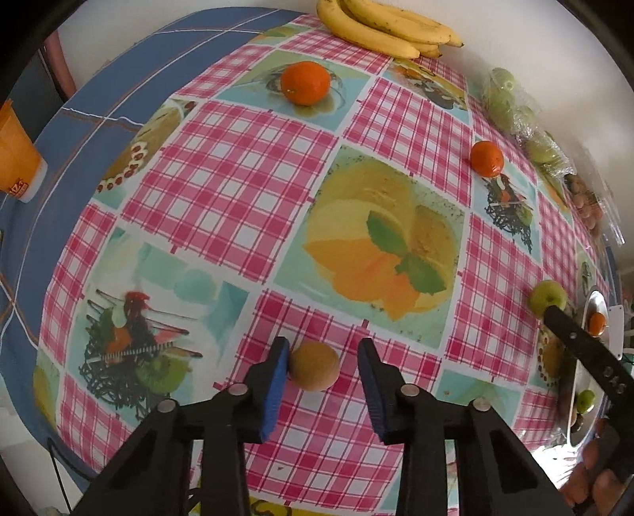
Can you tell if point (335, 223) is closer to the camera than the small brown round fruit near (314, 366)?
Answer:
No.
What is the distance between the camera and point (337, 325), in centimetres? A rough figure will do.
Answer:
Looks like 14 centimetres.
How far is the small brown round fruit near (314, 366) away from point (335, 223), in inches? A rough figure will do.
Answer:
They're about 3 inches apart.
